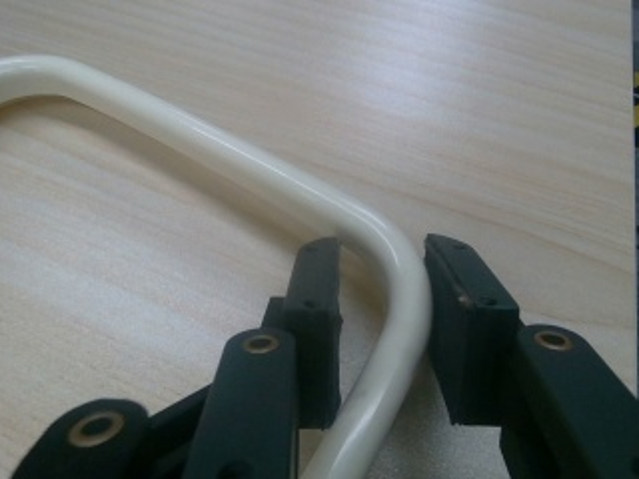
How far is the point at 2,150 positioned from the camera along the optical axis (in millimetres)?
143

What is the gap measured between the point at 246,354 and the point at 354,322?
0.035m

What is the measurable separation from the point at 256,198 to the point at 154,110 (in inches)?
1.44

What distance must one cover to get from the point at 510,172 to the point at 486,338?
0.301 ft

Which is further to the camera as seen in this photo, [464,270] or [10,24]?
[10,24]

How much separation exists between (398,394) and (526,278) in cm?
6.9

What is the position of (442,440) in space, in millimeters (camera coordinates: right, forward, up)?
(29, 102, -48)

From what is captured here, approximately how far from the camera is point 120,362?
0.358ft

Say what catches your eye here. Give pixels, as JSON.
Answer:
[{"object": "ring", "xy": [218, 150]}]

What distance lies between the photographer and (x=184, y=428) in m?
0.063

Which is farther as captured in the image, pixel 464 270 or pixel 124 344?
pixel 124 344

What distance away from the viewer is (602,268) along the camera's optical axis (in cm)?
12.5

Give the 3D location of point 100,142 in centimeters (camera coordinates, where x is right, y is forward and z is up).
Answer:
(-7.2, 14.6, 3.2)

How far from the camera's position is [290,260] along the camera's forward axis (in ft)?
0.388

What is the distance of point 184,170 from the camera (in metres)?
0.136

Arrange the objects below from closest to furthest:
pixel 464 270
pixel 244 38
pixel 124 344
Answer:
pixel 464 270
pixel 124 344
pixel 244 38

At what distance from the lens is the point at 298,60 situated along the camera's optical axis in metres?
0.170

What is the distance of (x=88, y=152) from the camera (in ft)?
0.472
